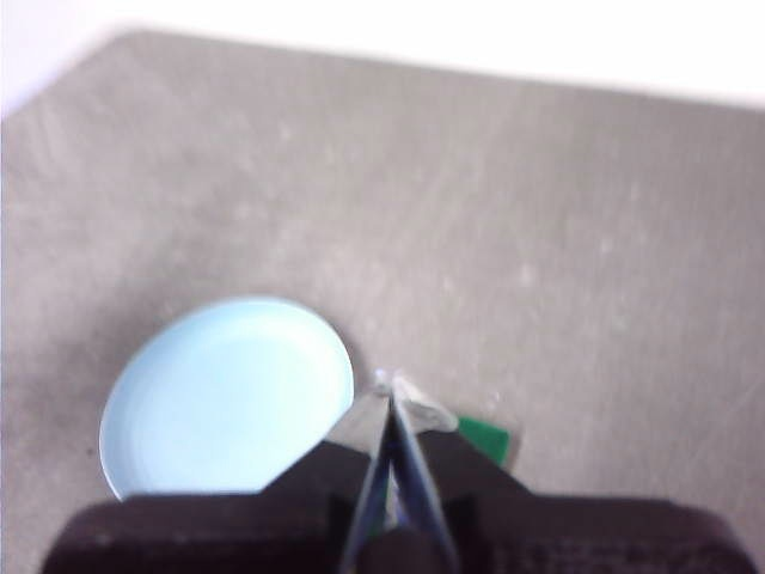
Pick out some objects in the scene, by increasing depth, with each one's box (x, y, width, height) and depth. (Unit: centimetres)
1. green block: [458, 417, 52, 48]; 38.1 cm
2. light blue plate: [99, 298, 254, 201]; 45.2 cm

